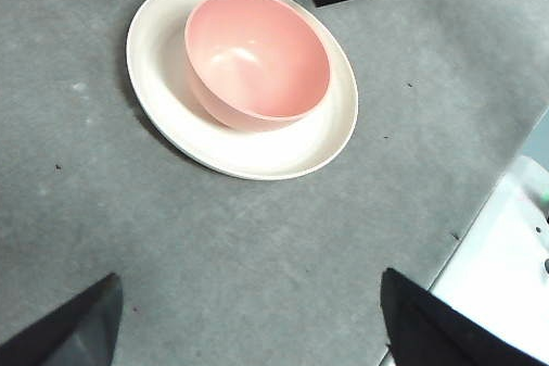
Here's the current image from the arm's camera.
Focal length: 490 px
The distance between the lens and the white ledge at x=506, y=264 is 439 millimeters.
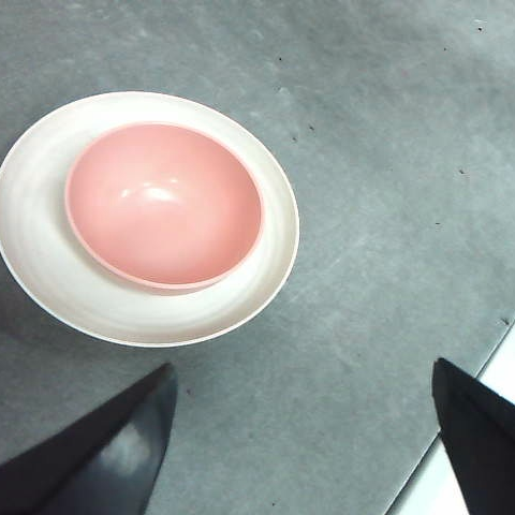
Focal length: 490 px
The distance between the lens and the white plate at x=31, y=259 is 279 millimeters.
